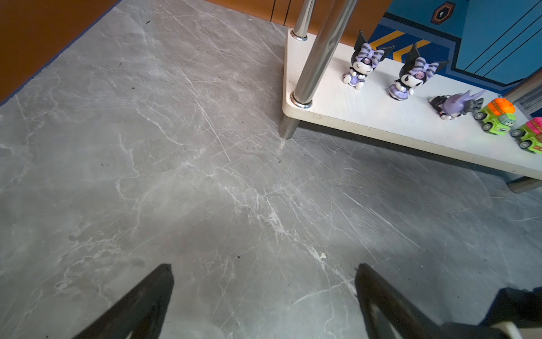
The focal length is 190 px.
Input: Can you tell how far the surface at column 384, row 246 is from the camera, in centimetres?
Output: 24.3
Input: Compute the depth of the surface at column 418, row 58 in camera coordinates. [centimetres]
Output: 25.4
Input: Distance of the surface at column 372, row 84 from the lens, in centimetres?
Output: 30.7
Input: depth of the surface at column 261, row 10 relative to the surface at column 203, row 141, how much more
[centimetres]
Output: 23.6
Input: Tell me the distance between the camera and the surface at column 176, row 198. [centimetres]
Output: 21.5
Input: In this picture, how far from the camera is the surface at column 221, row 223, in centimetres?
Output: 21.2
